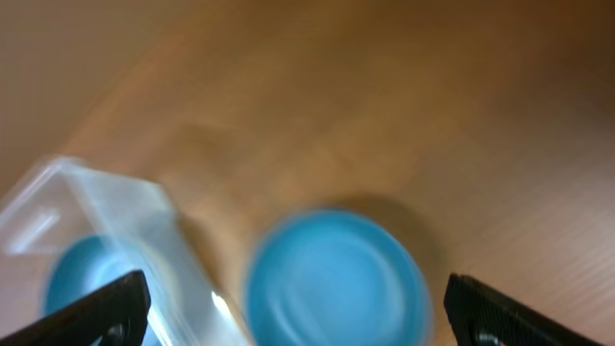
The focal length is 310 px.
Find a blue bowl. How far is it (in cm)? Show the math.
Position in the image: (338, 293)
Edge pixels: (248, 277), (423, 277)
Size in pixels = 423 - 248 = 175 px
Real size ≈ 20.9 cm
Depth = focal length * real size / size in pixels = 310 * 20.9 / 175 = 37.0 cm
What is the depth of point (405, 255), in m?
0.356
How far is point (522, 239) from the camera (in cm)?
32.9
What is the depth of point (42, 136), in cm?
48.3
